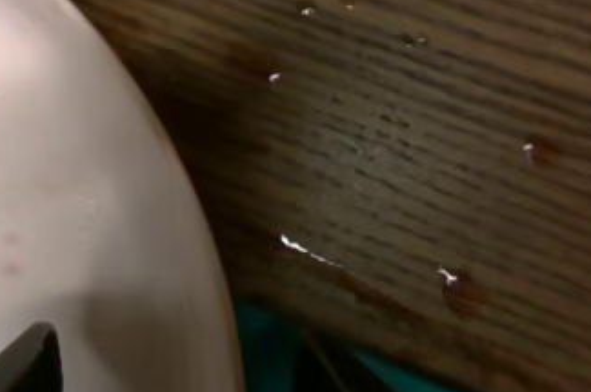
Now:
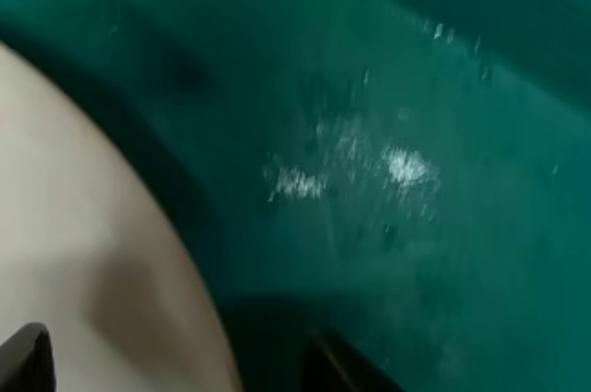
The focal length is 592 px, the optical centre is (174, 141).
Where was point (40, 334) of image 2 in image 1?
on the gripper
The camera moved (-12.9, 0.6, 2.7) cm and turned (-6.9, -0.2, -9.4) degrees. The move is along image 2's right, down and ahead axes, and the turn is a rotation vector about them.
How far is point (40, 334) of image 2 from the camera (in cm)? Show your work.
Match in image 1: it moves with the camera, so can't triangulate
Estimated depth: about 8.9 cm
